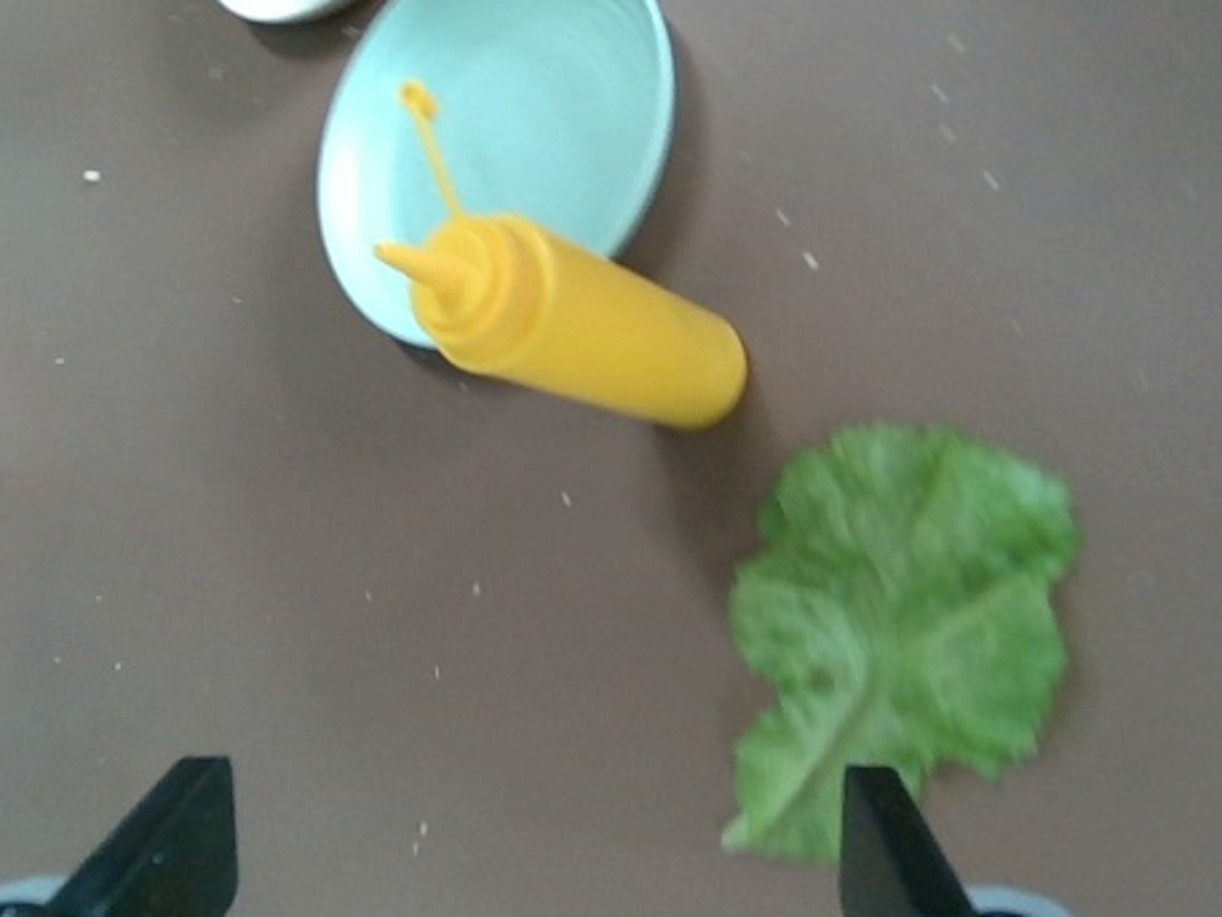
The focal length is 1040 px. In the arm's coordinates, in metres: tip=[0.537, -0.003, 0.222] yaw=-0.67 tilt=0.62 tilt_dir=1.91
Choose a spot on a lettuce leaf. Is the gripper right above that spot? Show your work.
Lettuce leaf: pixel (891, 613)
Going straight down, the gripper lands at: (916, 694)
Offset right in the picture: about -0.008 m
Offset up in the picture: about 0.027 m
Picture right, in the arm's axes = (cos(yaw), sin(yaw)) = (cos(-0.67), sin(-0.67)) = (0.784, -0.621)
Picture up, in the arm's axes = (-sin(yaw), cos(yaw)) = (0.621, 0.784)
Move = offset right * picture right + offset up * picture up = -0.008 * (0.784, -0.621) + 0.027 * (0.621, 0.784) = (0.010, 0.026) m
Target = tip + move = (0.537, -0.003) + (0.010, 0.026) = (0.547, 0.023) m
Distance to move = sqrt(0.010^2 + 0.026^2) = 0.028 m
Lined up (within 0.02 m)? 0.028 >= 0.02, so no
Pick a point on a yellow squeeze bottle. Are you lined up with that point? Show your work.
Yellow squeeze bottle: pixel (530, 311)
Going straight down, the gripper lands at: (916, 694)
Offset right in the picture: about -0.065 m
Offset up in the picture: about 0.112 m
Picture right, in the arm's axes = (cos(yaw), sin(yaw)) = (cos(-0.67), sin(-0.67)) = (0.784, -0.621)
Picture up, in the arm's axes = (-sin(yaw), cos(yaw)) = (0.621, 0.784)
Move = offset right * picture right + offset up * picture up = -0.065 * (0.784, -0.621) + 0.112 * (0.621, 0.784) = (0.019, 0.128) m
Target = tip + move = (0.537, -0.003) + (0.019, 0.128) = (0.556, 0.125) m
Distance to move = sqrt(0.019^2 + 0.128^2) = 0.129 m
Lined up (within 0.02 m)? 0.129 >= 0.02, so no
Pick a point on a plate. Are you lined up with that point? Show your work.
Plate: pixel (536, 38)
Going straight down, the gripper lands at: (916, 694)
Offset right in the picture: about -0.157 m
Offset up in the picture: about 0.295 m
Picture right, in the arm's axes = (cos(yaw), sin(yaw)) = (cos(-0.67), sin(-0.67)) = (0.784, -0.621)
Picture up, in the arm's axes = (-sin(yaw), cos(yaw)) = (0.621, 0.784)
Move = offset right * picture right + offset up * picture up = -0.157 * (0.784, -0.621) + 0.295 * (0.621, 0.784) = (0.060, 0.329) m
Target = tip + move = (0.537, -0.003) + (0.060, 0.329) = (0.597, 0.326) m
Distance to move = sqrt(0.060^2 + 0.329^2) = 0.334 m
Lined up (within 0.02 m)? 0.334 >= 0.02, so no
